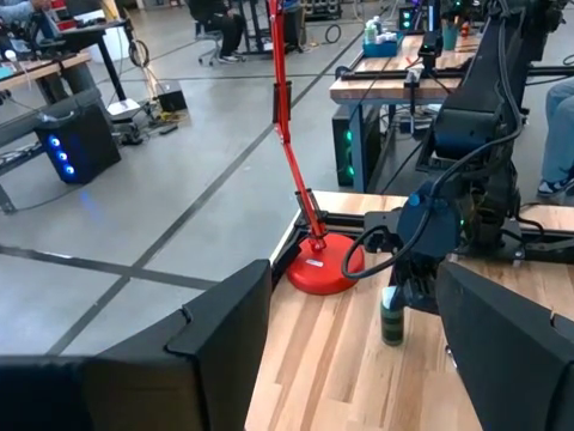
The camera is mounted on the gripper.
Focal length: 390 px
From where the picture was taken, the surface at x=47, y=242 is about 3.01m away.
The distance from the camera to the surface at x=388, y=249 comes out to 0.47m.
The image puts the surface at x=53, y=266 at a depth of 2.73m.
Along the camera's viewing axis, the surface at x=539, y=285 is 0.63m out.
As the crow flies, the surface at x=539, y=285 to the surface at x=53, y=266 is 2.91m.
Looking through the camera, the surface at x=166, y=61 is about 6.42m away.
